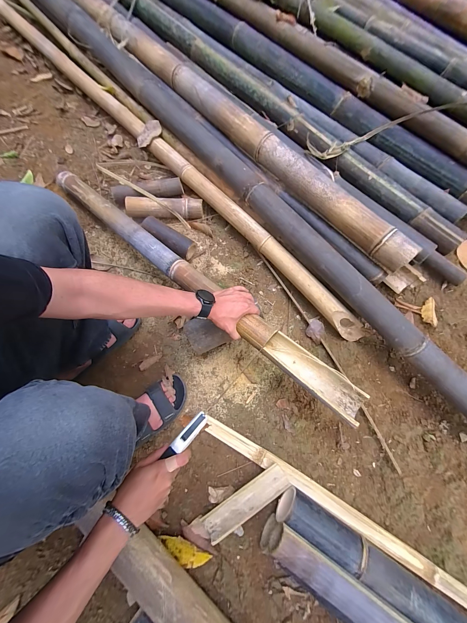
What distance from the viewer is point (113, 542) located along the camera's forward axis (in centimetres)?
33.1

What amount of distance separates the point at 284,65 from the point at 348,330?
103.3 centimetres

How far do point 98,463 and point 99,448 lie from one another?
16mm

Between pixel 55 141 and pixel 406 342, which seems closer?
pixel 406 342

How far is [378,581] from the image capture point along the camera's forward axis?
479mm

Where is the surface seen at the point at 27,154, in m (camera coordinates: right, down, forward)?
(-0.775, -0.589, 0.864)

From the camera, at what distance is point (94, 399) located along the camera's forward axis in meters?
0.237

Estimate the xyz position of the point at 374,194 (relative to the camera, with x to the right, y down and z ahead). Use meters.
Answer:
(0.493, -0.409, 0.805)

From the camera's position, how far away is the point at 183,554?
541 mm

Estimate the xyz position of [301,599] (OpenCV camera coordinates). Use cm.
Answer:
(16.0, 67.5, 53.9)

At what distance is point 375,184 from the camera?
2.587 feet

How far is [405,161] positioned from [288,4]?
79.9 cm

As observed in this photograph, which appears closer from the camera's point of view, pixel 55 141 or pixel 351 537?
pixel 351 537

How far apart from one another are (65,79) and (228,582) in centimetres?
186.3

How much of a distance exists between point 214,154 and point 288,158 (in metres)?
0.234

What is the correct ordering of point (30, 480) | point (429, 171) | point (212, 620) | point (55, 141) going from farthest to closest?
point (55, 141) > point (429, 171) > point (212, 620) > point (30, 480)

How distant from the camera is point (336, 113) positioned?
0.867 metres

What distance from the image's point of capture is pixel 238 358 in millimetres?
678

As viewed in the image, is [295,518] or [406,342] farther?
[406,342]

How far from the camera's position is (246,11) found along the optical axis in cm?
94.7

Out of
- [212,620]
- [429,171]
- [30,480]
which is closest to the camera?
[30,480]

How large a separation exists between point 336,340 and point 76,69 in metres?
1.515

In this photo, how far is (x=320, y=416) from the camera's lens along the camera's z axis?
634mm
